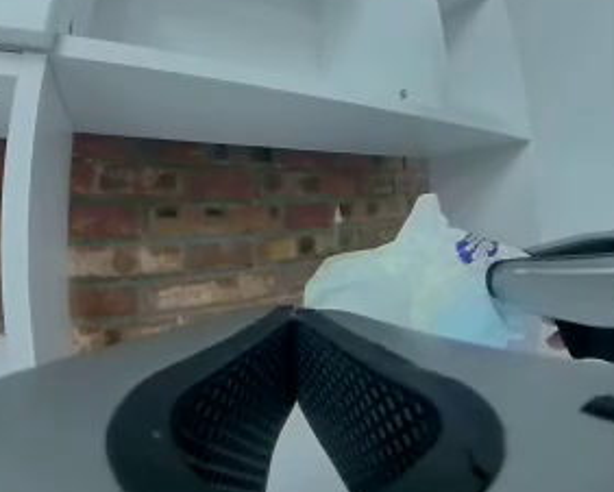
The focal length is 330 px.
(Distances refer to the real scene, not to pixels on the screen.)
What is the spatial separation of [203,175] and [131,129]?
16.7 centimetres

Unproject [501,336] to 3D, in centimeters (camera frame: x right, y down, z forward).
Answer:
(11.0, 5.7, 18.0)

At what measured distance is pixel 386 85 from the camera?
40.6 cm

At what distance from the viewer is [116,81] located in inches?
7.40

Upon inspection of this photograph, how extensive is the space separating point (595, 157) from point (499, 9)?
0.474 metres

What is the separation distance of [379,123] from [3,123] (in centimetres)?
38.2

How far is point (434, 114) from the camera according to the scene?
1.100ft

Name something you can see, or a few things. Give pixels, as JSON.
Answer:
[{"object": "pack", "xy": [397, 284]}]

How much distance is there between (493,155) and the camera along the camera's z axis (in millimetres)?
573

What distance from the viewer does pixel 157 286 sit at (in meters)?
0.481

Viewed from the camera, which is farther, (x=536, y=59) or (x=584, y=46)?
(x=536, y=59)

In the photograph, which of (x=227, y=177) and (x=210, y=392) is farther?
(x=227, y=177)

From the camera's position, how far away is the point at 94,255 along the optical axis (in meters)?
0.423

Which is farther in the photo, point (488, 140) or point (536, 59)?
point (536, 59)

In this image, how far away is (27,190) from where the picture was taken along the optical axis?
0.143m

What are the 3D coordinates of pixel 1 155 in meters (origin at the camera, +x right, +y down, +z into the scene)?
(-0.401, -0.088, 0.325)

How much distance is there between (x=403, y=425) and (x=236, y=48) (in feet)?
1.674

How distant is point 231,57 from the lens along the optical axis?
429 mm
